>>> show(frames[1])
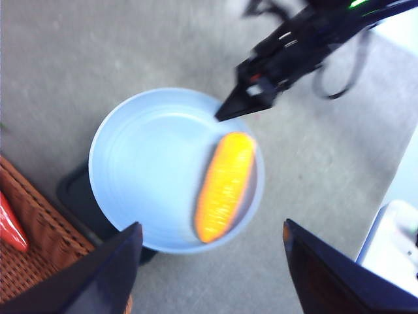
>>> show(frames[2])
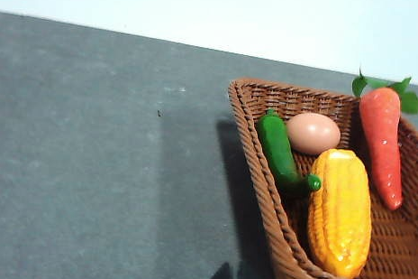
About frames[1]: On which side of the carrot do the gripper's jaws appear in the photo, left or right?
Right.
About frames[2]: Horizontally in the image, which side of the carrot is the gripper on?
Left.
